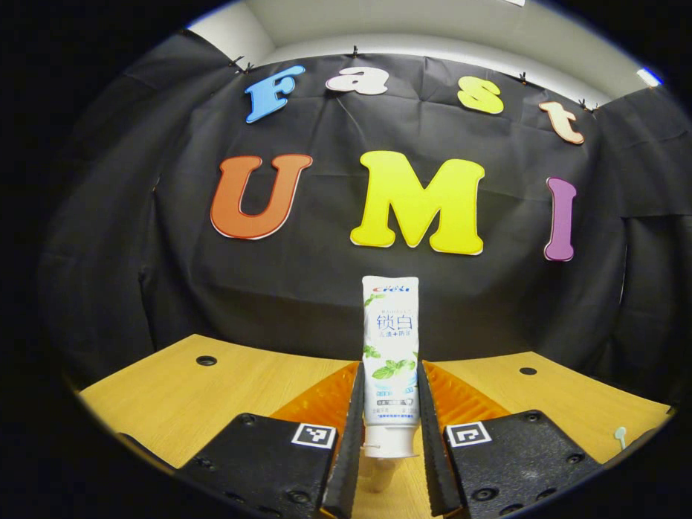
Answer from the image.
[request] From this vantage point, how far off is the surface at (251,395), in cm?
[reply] The surface at (251,395) sits about 35.7 centimeters away.
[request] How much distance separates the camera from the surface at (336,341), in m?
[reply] Around 0.566 meters.
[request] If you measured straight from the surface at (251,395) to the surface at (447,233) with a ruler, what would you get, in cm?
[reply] I'd say 59.6 centimeters.
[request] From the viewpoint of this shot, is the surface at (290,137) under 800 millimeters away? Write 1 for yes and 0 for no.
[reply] 1
